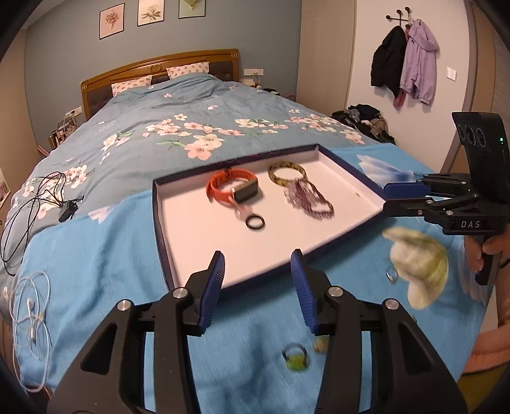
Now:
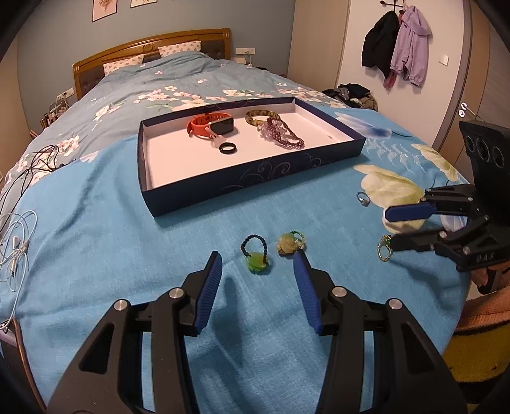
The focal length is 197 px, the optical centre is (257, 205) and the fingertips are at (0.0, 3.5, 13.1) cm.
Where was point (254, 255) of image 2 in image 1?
[294, 359]
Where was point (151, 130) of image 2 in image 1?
[165, 189]
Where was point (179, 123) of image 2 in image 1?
[197, 181]
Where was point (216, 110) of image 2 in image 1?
[236, 164]
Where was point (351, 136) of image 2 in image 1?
[380, 196]
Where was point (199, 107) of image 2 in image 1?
[218, 162]
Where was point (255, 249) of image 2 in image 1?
[295, 353]
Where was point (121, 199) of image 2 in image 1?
[143, 287]
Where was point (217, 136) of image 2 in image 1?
[242, 205]
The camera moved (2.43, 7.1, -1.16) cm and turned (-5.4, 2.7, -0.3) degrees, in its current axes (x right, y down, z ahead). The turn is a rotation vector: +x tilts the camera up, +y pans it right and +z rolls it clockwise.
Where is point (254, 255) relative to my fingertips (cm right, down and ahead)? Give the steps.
Same point in image 1: (294, 359)
Lens distortion: too large to triangulate
Depth by eye ≈ 14.1 cm
Right of the camera = (x − centre x) × depth ÷ focal length = (254 − 257) × 14.1 ÷ 197 = -0.2 cm
Down from the camera = (y − centre y) × depth ÷ focal length = (255 − 205) × 14.1 ÷ 197 = 3.6 cm
From the fingertips = (right, down, depth) − fingertips = (-0.2, 3.6, 14.1) − (0.0, 3.5, 13.1) = (-0.2, 0.1, 1.0) cm
Between the fingers? maybe
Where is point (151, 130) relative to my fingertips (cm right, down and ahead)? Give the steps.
Same point in image 1: (165, 189)
Lens distortion: too large to triangulate
Depth by eye ≈ 26.3 cm
Right of the camera ≈ -16.8 cm
Down from the camera ≈ -11.9 cm
From the fingertips = (right, down, depth) − fingertips = (-16.8, -11.9, 26.3) − (0.0, 3.5, 13.1) = (-16.8, -15.4, 13.2) cm
Between the fingers? no
